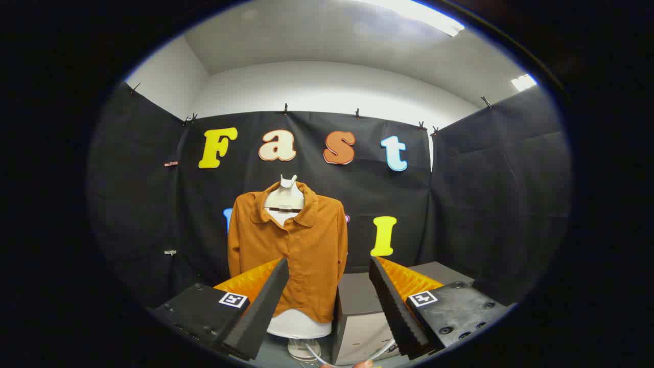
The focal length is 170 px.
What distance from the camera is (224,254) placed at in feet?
2.650

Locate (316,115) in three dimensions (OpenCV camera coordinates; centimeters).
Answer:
(-9.7, -58.4, 102.3)

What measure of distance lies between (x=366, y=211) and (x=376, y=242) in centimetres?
24.3

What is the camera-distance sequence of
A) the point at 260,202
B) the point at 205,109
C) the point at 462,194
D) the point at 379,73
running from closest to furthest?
1. the point at 260,202
2. the point at 462,194
3. the point at 205,109
4. the point at 379,73

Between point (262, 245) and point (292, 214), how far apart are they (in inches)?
6.57

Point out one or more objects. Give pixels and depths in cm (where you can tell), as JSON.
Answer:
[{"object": "thin pale cable", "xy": [311, 352]}, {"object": "white dress form", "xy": [284, 197], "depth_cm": 56.4}, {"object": "orange-brown shirt", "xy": [288, 253], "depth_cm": 51.6}]

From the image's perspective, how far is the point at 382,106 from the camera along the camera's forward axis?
1.103 m

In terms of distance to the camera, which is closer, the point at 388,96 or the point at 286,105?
the point at 286,105

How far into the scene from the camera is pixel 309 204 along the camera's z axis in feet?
1.795

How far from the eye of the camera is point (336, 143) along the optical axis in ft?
3.329

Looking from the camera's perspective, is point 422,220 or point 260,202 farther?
point 422,220

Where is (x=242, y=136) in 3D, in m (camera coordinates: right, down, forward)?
(-0.573, -0.408, 0.921)

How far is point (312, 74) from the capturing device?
107.0cm

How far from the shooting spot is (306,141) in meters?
0.998

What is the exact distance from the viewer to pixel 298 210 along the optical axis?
0.554 meters

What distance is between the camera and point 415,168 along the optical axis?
3.467 ft

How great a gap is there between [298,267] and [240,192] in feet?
2.058

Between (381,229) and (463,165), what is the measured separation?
739mm
